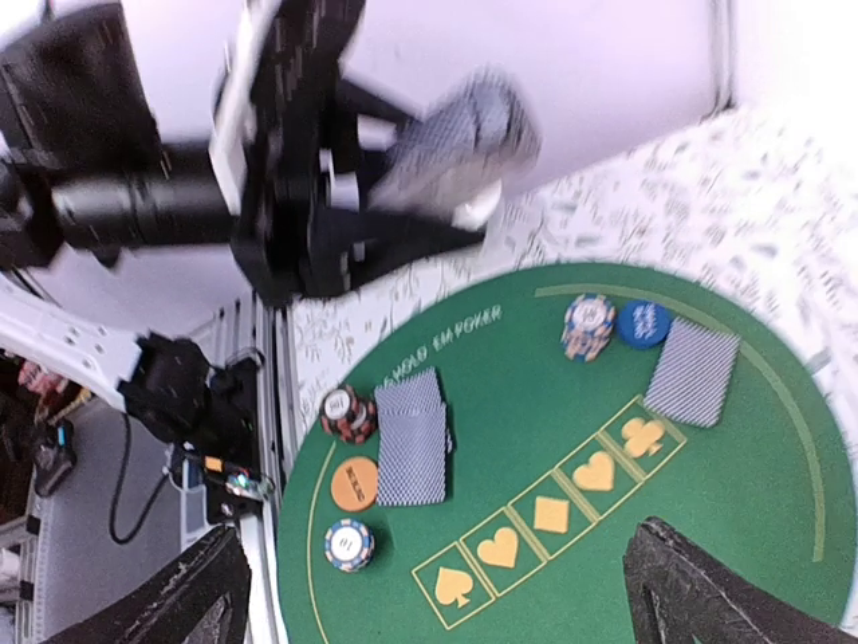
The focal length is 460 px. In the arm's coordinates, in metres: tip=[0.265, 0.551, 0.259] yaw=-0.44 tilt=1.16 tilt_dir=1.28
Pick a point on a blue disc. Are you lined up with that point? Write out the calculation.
Blue disc: pixel (645, 321)
Where the gripper would land if lowered vertically: (554, 603)
Error right in the picture ≈ 0.115 m
Error up in the picture ≈ 0.212 m
Picture right, in the arm's axes = (cos(yaw), sin(yaw)) = (cos(-0.44), sin(-0.44)) = (0.905, -0.426)
Picture up, in the arm's axes = (-sin(yaw), cos(yaw)) = (0.426, 0.905)
Move = error right × picture right + error up × picture up = 0.115 × (0.905, -0.426) + 0.212 × (0.426, 0.905) = (0.194, 0.143) m
Goal = tip + move = (0.265, 0.551) + (0.194, 0.143) = (0.459, 0.694) m
Length of the move = √(0.194² + 0.143²) = 0.241 m
Lined up (within 0.02 m)? 0.241 ≥ 0.02, so no
